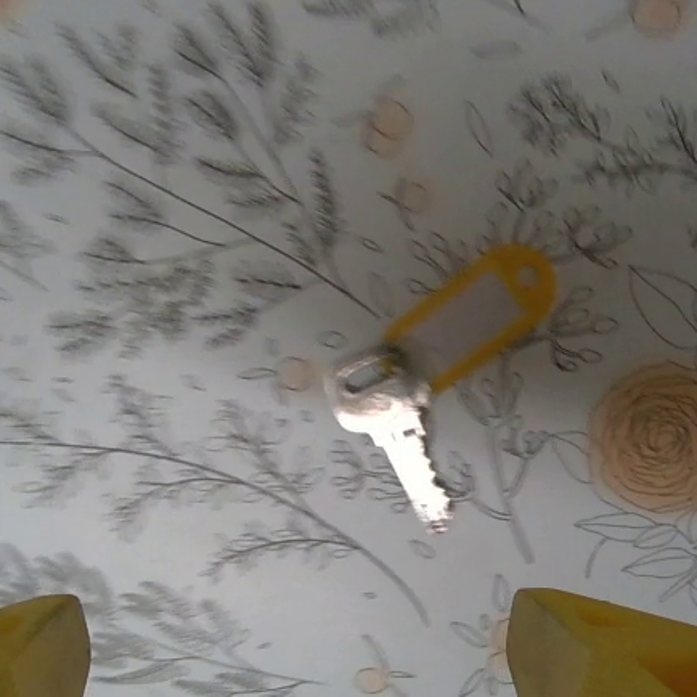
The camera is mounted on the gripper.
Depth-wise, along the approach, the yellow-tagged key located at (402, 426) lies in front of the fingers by 7.6 cm.
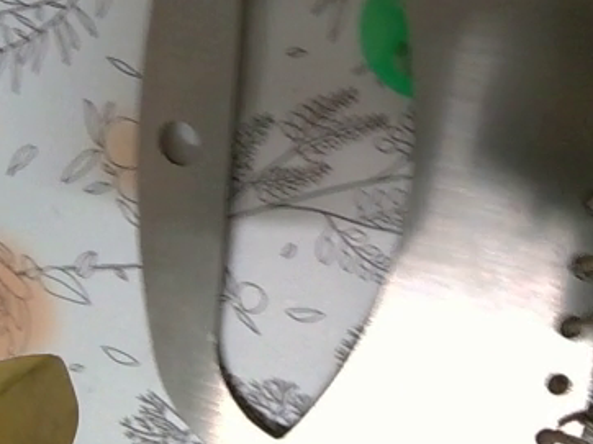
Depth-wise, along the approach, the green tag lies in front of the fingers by 2.9 cm.
